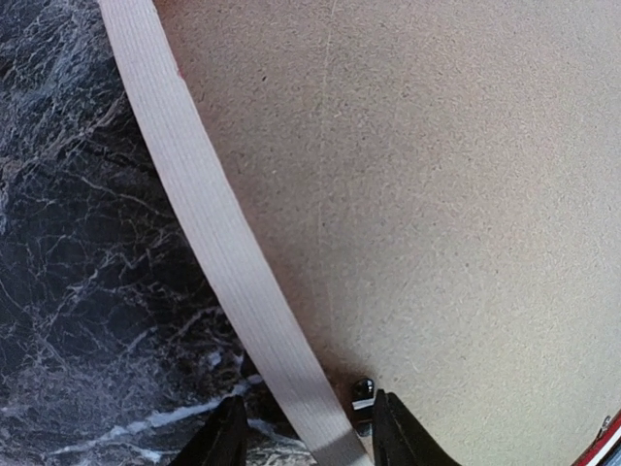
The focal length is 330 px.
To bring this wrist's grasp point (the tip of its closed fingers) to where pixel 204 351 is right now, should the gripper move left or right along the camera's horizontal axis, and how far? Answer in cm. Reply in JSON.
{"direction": "left", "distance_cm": 3.4}

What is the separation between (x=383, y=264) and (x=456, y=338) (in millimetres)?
39

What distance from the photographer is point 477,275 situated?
0.103 m

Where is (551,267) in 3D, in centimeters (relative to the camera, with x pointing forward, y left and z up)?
(10.7, -10.0, -1.3)

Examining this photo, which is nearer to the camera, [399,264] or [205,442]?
[205,442]

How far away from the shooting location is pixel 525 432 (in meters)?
0.111

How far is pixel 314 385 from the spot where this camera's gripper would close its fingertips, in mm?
14

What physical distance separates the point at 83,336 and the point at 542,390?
0.185 metres

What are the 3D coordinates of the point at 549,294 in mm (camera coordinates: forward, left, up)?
(107, -100, -24)

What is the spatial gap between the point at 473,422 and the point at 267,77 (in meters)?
0.145

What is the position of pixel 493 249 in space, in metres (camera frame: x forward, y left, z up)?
(0.103, -0.067, -0.006)

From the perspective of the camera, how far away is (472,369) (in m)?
0.103

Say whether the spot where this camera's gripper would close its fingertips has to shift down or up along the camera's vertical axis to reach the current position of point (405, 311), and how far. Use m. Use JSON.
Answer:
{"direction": "up", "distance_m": 0.030}

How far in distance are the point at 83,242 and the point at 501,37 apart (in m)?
0.171

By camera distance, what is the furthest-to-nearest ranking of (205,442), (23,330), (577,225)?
(577,225), (23,330), (205,442)

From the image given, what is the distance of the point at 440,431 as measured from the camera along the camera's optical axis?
10.6 cm

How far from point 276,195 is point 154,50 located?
0.053m

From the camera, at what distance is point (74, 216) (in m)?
0.090

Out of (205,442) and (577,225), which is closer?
(205,442)

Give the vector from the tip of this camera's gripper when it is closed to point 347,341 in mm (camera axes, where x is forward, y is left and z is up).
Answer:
(5, -11, 21)

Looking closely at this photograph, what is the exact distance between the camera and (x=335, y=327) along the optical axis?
0.096 m

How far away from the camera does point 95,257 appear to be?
0.301ft

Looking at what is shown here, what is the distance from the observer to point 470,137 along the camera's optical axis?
100 millimetres

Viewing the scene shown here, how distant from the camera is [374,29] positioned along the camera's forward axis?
95 mm

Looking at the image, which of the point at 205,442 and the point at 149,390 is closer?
the point at 205,442

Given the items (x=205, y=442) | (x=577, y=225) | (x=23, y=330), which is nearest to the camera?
(x=205, y=442)

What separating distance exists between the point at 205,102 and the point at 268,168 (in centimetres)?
2.7
